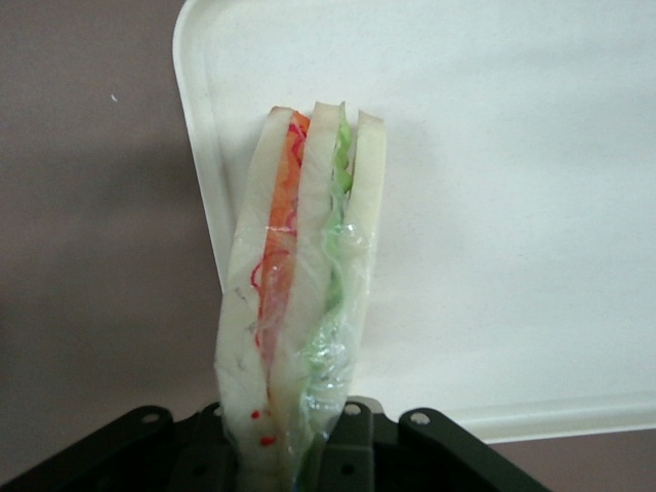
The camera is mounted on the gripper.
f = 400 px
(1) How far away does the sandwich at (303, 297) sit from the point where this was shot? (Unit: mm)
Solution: 116 mm
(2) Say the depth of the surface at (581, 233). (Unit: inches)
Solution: 8.4 in
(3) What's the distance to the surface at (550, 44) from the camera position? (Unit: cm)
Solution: 18.2 cm
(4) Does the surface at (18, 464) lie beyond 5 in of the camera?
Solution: Yes
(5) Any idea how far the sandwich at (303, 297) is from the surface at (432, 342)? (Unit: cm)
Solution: 14.5 cm
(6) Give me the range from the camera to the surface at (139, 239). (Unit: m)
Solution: 0.214 m
